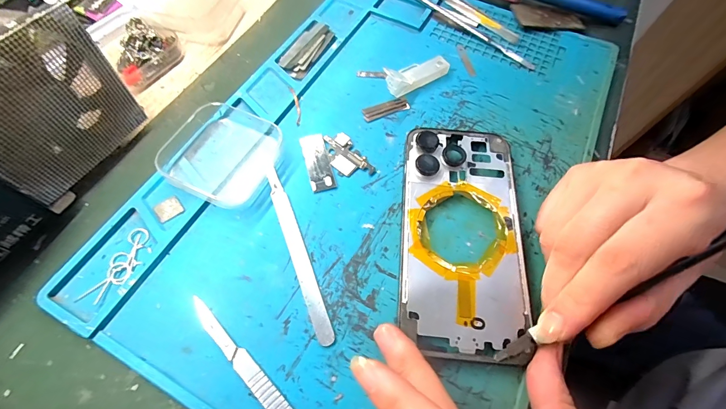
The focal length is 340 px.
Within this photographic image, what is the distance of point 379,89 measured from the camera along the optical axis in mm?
265

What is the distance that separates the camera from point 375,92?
0.865ft

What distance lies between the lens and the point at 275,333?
180mm

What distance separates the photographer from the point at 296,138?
0.238 meters

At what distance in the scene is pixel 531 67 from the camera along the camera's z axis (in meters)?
0.281

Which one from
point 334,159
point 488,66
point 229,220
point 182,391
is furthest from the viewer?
point 488,66

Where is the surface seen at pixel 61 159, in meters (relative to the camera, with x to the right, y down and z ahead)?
(-0.173, -0.026, 0.196)

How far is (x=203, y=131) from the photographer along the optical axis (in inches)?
9.09

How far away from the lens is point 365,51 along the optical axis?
0.934 ft

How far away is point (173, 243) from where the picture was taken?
0.199 metres

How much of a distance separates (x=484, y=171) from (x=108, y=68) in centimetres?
23.6

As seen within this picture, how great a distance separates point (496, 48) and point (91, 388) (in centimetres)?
35.2

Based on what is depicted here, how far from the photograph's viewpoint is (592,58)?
0.285 meters

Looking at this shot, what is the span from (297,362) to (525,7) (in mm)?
344

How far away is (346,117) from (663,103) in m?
0.950

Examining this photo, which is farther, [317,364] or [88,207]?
[88,207]

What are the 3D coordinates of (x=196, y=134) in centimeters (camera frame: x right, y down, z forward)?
(-11.2, -4.7, 22.9)

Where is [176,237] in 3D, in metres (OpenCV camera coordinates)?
(-0.109, 0.019, 0.200)

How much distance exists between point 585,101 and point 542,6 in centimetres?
10.9

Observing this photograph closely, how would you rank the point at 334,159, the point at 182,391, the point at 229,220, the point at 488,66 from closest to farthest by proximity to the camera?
the point at 182,391 < the point at 229,220 < the point at 334,159 < the point at 488,66

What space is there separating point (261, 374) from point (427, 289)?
9.6 centimetres

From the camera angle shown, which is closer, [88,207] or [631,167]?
[631,167]
